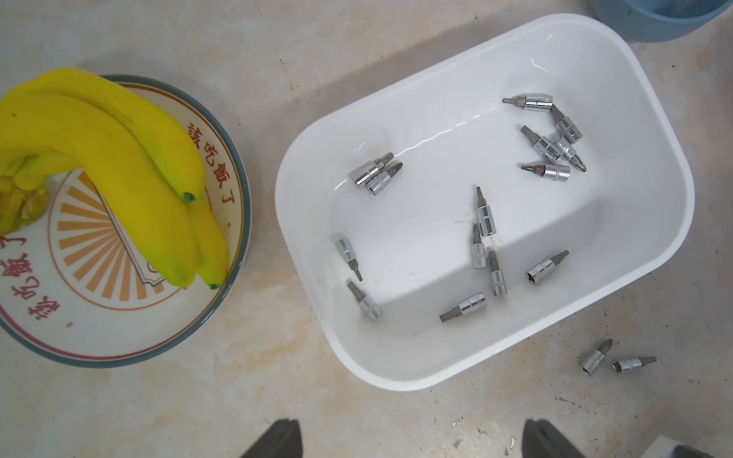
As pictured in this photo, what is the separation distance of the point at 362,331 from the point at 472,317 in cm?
8.3

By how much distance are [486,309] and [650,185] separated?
13.3cm

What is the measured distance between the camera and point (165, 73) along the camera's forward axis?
27.6 centimetres

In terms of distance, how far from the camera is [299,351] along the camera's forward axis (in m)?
0.240

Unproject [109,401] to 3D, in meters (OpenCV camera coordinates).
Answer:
(-0.192, 0.123, 0.247)

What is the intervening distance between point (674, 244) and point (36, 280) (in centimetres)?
43.4

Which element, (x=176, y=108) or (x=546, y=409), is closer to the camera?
(x=546, y=409)

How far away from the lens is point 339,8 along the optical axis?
27.3 cm

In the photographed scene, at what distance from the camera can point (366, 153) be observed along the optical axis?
23.5cm

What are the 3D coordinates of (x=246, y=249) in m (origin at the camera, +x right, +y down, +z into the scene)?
(-0.085, 0.015, 0.234)

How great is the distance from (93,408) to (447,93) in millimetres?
339

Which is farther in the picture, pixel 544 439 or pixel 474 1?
pixel 474 1

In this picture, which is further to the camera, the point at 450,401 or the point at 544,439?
the point at 450,401

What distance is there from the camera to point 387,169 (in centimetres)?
24.9

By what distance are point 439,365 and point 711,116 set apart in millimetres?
301

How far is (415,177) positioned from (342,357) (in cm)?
13.9

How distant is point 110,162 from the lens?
195mm

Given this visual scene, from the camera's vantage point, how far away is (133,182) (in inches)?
7.65

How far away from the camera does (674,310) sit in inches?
8.51

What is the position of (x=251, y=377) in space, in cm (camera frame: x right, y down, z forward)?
(-8.6, 10.7, 24.0)

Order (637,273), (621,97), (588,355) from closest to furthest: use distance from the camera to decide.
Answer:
(637,273)
(621,97)
(588,355)

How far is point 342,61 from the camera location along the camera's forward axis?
266mm

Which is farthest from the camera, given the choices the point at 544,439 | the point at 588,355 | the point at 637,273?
the point at 588,355
